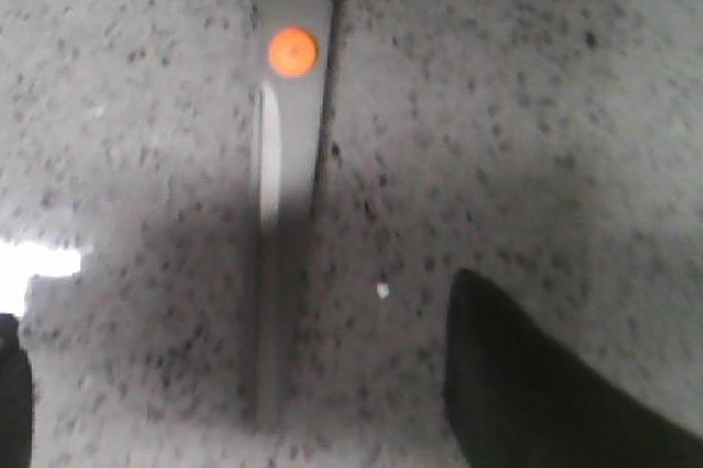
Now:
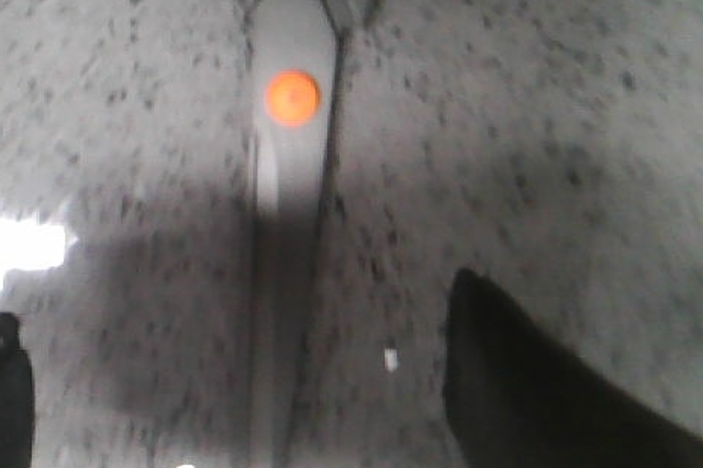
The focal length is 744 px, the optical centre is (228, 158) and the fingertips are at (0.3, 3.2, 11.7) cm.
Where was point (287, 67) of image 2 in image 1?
[288, 24]
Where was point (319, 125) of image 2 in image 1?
[317, 75]
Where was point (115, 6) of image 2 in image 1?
out of view
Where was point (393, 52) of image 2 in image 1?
[382, 13]
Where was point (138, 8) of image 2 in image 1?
out of view
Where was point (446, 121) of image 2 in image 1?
[430, 75]
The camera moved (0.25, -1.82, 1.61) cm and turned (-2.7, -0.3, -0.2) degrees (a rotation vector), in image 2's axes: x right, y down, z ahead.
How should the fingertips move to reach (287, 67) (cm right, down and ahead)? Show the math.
Same point in image 1: (288, 24)
Lens distortion: small
Corrected for the turn = (288, 24) rotated by (2.7, 0.3, 0.2) degrees = (293, -12)
Disparity in y = -12 - 67 = -79 px
Pixels from centre = -12 - 158 = -170 px
Depth = (focal length · move down - pixels from centre · move ahead) / disparity = (744 · (-1.82) - (-170) · 1.61) / (-79) = (-1354.08 - (-273.7)) / (-79) = -1080.38 / (-79) = 13.7 cm
Right of the camera = (x - centre x) · depth / focal length = (287 - 228) · 13.7 / 744 = 1.1 cm
Down from the camera = (y - centre y) · depth / focal length = (67 - 158) · 13.7 / 744 = -1.7 cm
Offset = (right, down, depth) - fingertips = (1.1, -1.7, 13.7) - (0.3, 3.2, 11.7) = (0.8, -4.9, 2.0) cm
Between the fingers? no
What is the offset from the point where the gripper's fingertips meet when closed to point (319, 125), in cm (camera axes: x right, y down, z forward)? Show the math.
Same point in image 1: (317, 75)
Lens distortion: small
Corrected for the turn = (317, 75) rotated by (2.7, 0.3, 0.2) degrees = (322, 40)
Disparity in y = 40 - 125 = -85 px
Pixels from centre = 40 - 158 = -118 px
Depth = (focal length · move down - pixels from centre · move ahead) / disparity = (744 · (-1.82) - (-118) · 1.61) / (-85) = (-1354.08 - (-189.98)) / (-85) = -1164.1 / (-85) = 13.7 cm
Right of the camera = (x - centre x) · depth / focal length = (319 - 228) · 13.7 / 744 = 1.7 cm
Down from the camera = (y - centre y) · depth / focal length = (125 - 158) · 13.7 / 744 = -0.6 cm
Offset = (right, down, depth) - fingertips = (1.7, -0.6, 13.7) - (0.3, 3.2, 11.7) = (1.4, -3.8, 2.0) cm
Between the fingers? no
